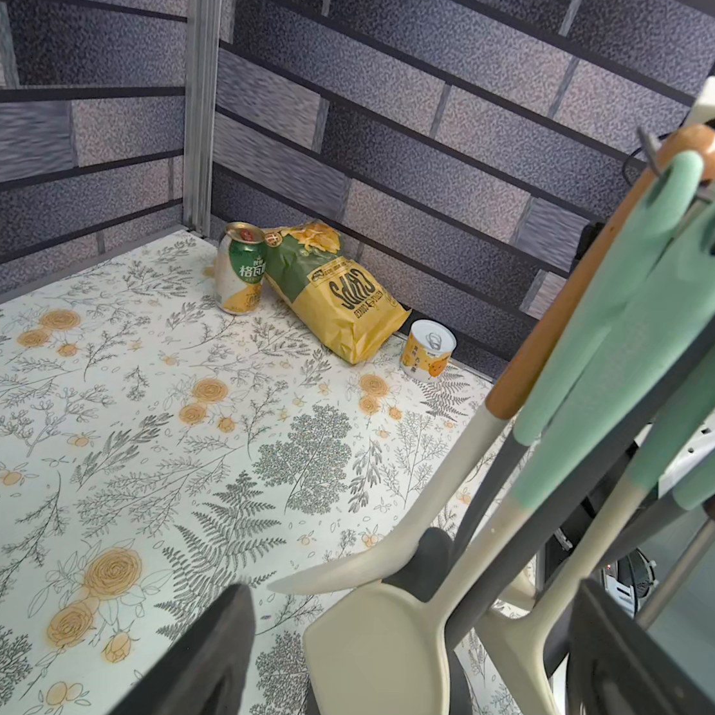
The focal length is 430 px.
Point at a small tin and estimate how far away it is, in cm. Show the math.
Pixel: (242, 247)
Edges: (238, 314), (241, 222)
Span in the image = sqrt((241 - 238)^2 + (314 - 222)^2) = 92 px
Physical span ≈ 12.5 cm
Depth = focal length * physical span / span in the image = 430 * 12.5 / 92 = 58.4 cm
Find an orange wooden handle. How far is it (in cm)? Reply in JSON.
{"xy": [508, 392], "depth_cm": 18.5}
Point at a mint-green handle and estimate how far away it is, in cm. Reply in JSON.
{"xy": [576, 343], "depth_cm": 15.0}
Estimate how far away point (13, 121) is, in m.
0.502
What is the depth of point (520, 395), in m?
0.182
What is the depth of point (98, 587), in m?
0.348
